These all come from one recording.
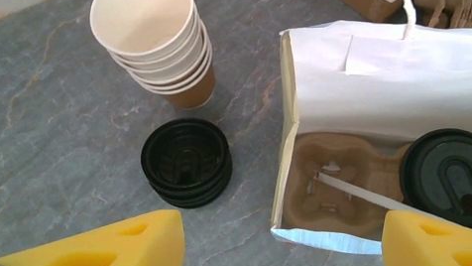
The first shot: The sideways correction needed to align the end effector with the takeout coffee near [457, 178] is 5.6 inches to the right.
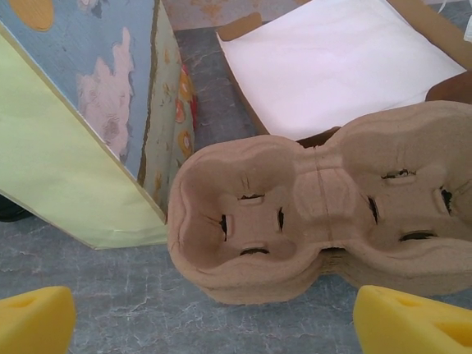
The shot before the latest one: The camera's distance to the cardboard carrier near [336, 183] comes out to 15.7 inches.
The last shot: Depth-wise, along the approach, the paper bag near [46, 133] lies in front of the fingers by 4.4 inches.
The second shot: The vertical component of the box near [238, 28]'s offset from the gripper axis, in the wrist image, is 2.7 inches up.
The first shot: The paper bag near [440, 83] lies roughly 8.8 inches from the fingertips.
